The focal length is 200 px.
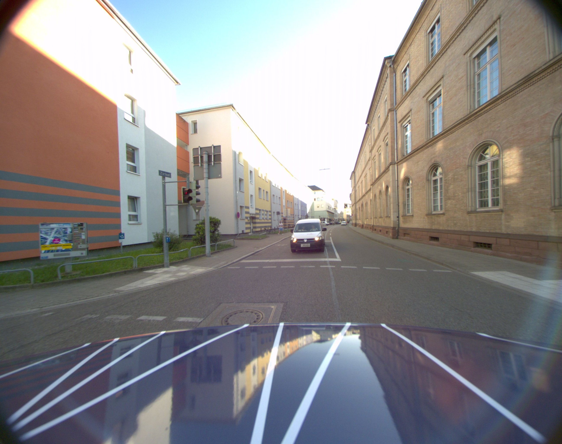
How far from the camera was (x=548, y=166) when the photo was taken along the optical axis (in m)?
5.89

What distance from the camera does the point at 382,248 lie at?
12.8m

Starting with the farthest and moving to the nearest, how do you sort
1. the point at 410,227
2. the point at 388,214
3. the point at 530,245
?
the point at 388,214 → the point at 410,227 → the point at 530,245

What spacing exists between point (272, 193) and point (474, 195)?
81.2 ft

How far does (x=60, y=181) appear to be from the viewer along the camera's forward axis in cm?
764

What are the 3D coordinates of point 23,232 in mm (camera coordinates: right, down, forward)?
(-8656, 263, 6610)

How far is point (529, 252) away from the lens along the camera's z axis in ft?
20.8

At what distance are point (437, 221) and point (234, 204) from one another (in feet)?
48.9

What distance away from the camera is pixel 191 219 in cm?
1906

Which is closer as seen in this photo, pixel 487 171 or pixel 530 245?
pixel 530 245

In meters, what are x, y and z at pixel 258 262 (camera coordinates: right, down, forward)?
(-1.08, 1.76, 9.07)

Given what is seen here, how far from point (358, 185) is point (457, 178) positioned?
36558mm

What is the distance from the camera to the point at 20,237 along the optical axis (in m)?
6.52

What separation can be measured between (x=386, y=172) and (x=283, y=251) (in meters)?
12.3

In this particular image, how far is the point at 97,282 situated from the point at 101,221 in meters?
4.64

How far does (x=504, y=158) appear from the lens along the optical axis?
281 inches

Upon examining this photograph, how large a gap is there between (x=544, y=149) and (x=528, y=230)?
2.52 m

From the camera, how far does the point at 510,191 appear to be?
699 cm

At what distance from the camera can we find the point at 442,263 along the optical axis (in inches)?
299

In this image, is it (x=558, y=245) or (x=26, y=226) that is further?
(x=26, y=226)

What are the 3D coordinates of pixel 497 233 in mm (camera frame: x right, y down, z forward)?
(8139, 338, 7439)

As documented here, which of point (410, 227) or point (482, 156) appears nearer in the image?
point (482, 156)

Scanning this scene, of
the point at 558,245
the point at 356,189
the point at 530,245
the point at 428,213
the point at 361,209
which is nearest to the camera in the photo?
the point at 558,245
